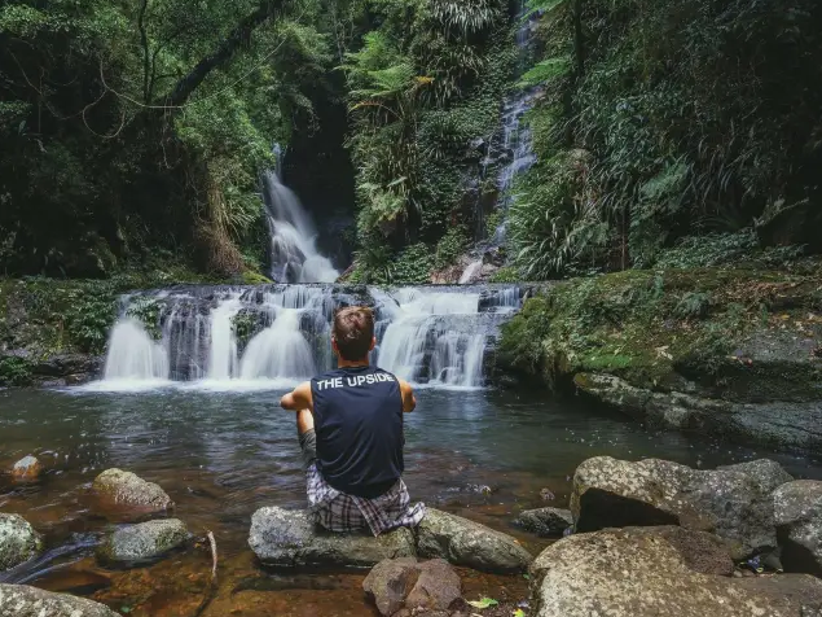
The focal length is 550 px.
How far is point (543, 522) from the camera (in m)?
3.368
